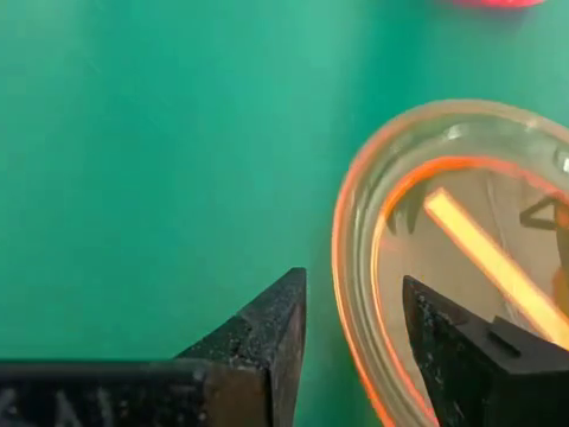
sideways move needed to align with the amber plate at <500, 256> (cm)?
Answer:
The lateral shift required before the jaws line up with the amber plate at <500, 256> is 6.5 centimetres right.
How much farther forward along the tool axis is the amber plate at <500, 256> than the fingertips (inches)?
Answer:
The approach-axis offset between the TCP and the amber plate at <500, 256> is 1.6 inches.
